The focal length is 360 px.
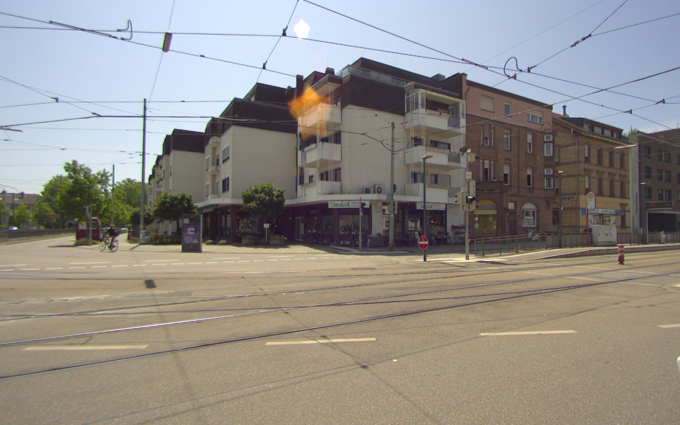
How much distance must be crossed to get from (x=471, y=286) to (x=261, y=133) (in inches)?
1107

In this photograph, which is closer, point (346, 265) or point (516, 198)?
point (346, 265)

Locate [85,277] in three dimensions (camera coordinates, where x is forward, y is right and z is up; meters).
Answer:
(10.14, -7.09, -1.74)

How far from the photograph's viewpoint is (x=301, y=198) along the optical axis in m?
28.9

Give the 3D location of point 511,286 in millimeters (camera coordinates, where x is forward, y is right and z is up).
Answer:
(8921, 4285, -1774)

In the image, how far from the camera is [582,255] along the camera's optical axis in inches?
716

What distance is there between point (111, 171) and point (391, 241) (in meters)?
42.6

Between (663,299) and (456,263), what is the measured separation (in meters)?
7.44

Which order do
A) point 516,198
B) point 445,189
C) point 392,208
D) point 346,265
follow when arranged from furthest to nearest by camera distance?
point 516,198
point 445,189
point 392,208
point 346,265

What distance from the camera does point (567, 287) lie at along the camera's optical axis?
880cm

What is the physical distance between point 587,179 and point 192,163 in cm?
4837

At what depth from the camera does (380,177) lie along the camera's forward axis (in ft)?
91.1

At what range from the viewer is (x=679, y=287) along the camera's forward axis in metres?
8.46

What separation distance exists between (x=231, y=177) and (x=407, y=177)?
15.3 m

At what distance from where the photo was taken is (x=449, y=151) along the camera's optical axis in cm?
2933

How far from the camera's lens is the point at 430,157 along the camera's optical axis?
2811cm

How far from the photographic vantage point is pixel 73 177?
108 ft

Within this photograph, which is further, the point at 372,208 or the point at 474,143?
the point at 474,143

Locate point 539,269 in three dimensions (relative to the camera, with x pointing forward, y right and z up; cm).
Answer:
(1232, 691, -190)

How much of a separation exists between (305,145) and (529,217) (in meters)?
25.8

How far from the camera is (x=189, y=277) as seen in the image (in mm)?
10110

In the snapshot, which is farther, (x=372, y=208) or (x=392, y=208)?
(x=372, y=208)

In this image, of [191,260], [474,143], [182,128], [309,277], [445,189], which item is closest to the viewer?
[309,277]
